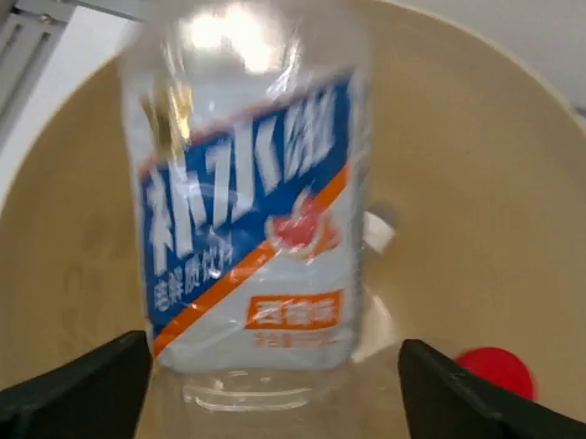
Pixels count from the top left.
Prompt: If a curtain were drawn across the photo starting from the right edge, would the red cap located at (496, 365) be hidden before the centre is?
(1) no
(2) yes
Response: 2

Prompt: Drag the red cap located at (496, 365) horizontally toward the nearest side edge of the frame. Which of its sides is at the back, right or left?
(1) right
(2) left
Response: 2

